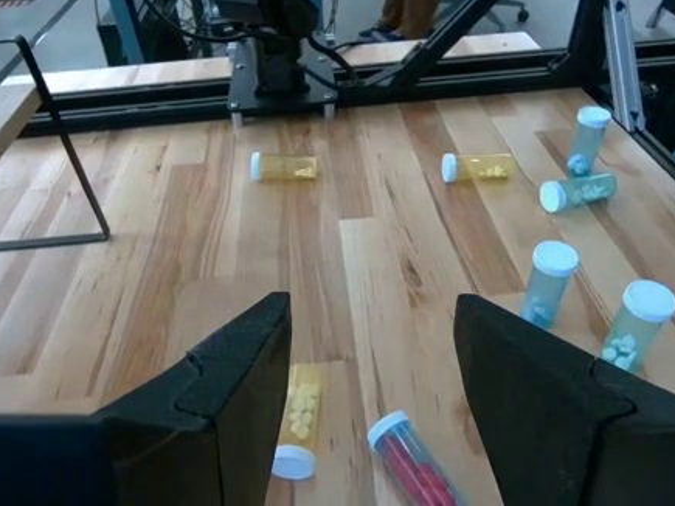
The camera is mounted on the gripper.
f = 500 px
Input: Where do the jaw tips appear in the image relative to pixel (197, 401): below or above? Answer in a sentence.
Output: The jaw tips appear above pixel (197, 401) in the image.
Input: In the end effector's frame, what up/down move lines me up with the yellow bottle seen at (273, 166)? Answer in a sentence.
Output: In gripper coordinates, the vertical correction needed to align with the yellow bottle seen at (273, 166) is 5.3 cm down.
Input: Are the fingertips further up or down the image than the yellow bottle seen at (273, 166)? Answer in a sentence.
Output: In the image, the fingertips appear further down.
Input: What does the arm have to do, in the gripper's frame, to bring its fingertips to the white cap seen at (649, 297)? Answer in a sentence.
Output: Using the gripper's own axes, the move from the fingertips to the white cap seen at (649, 297) is 16.7 cm to the right, 7.7 cm down and 15.7 cm forward.
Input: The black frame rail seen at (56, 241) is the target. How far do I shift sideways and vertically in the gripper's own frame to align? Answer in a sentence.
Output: Shift 25.7 cm to the left and 10.3 cm down.
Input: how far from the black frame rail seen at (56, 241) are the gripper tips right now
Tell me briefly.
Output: Looks like 41.7 cm.
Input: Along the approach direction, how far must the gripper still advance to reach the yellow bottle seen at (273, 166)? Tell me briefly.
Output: Approx. 38.4 cm.
